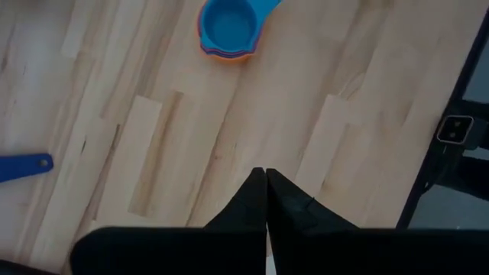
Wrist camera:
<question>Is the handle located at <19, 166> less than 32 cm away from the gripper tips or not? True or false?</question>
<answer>False.</answer>
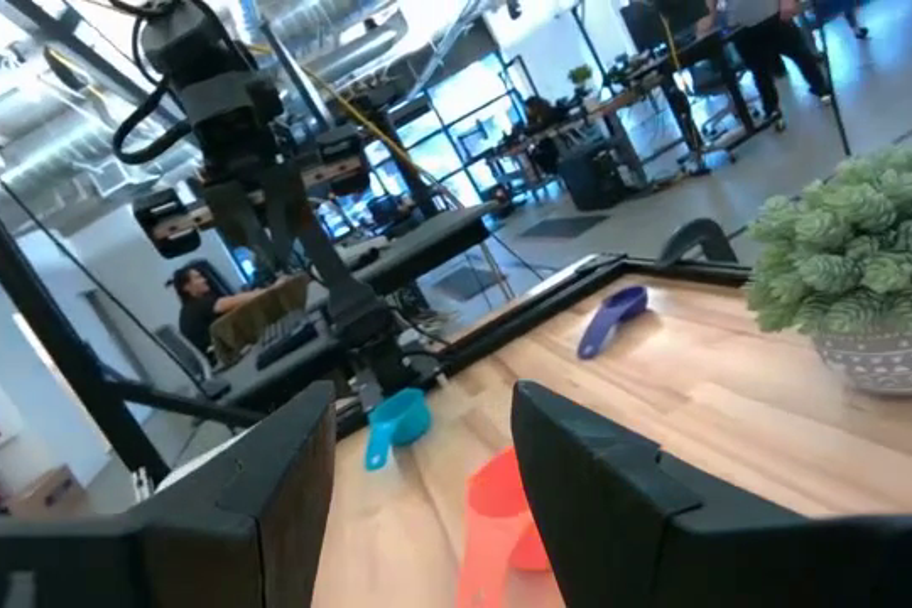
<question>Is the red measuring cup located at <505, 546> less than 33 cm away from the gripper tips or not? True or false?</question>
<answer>True.</answer>
